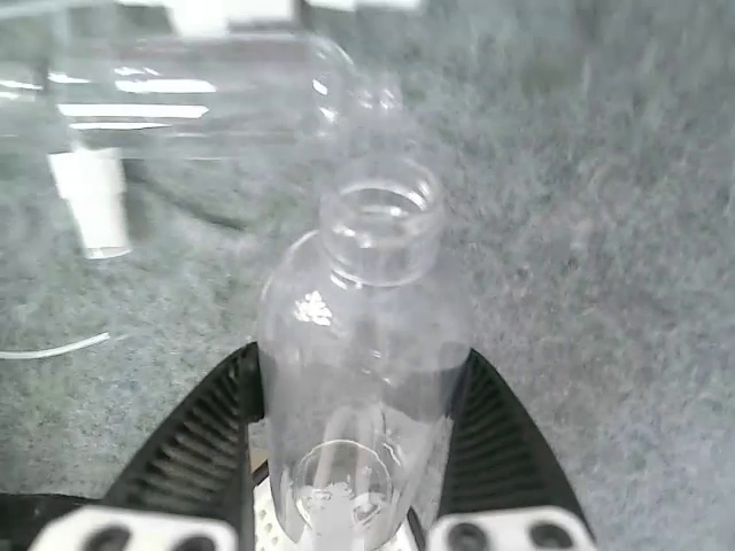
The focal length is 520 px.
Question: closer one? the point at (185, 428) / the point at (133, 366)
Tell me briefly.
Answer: Should be the point at (185, 428).

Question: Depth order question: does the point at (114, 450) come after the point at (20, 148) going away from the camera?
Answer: yes

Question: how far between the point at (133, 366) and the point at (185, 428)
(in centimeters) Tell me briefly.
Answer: approx 16.7 cm

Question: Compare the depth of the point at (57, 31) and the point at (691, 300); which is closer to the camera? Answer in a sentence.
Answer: The point at (57, 31) is nearer.

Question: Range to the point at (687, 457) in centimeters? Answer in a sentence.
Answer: I'd estimate 26.1 cm.

